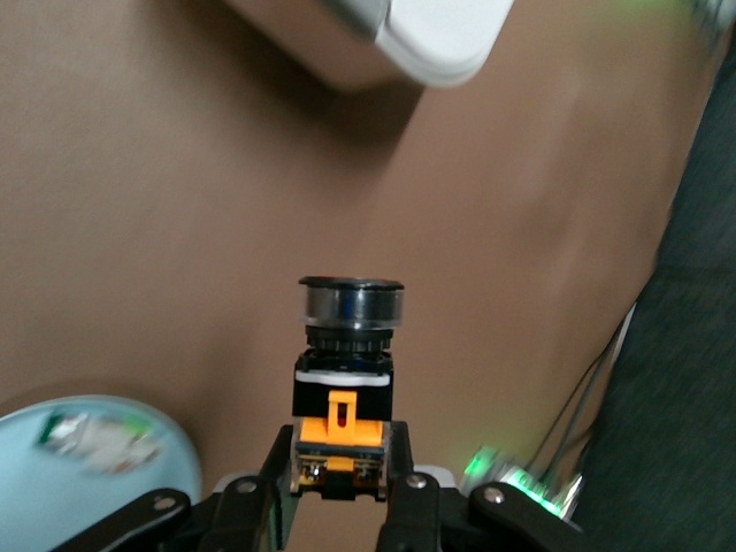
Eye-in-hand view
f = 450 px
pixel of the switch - 344,392
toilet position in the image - Not in this picture
